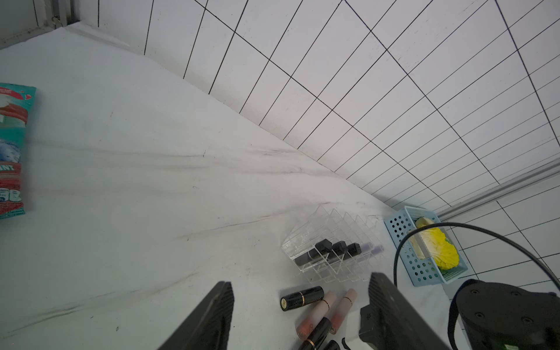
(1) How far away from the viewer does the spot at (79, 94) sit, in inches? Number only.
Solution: 10.6
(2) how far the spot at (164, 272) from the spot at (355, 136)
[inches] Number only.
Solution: 19.7
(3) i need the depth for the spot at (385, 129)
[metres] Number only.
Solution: 0.528
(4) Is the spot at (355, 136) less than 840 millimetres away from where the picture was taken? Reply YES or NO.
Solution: YES
